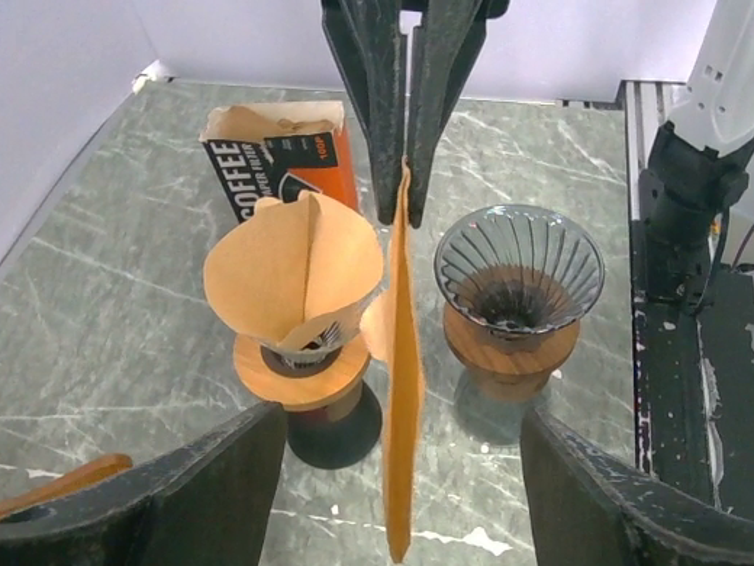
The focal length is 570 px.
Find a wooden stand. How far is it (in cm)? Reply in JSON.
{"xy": [509, 370], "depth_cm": 39.2}
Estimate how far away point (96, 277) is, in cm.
64.4
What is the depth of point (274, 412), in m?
0.14
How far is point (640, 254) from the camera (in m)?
0.62
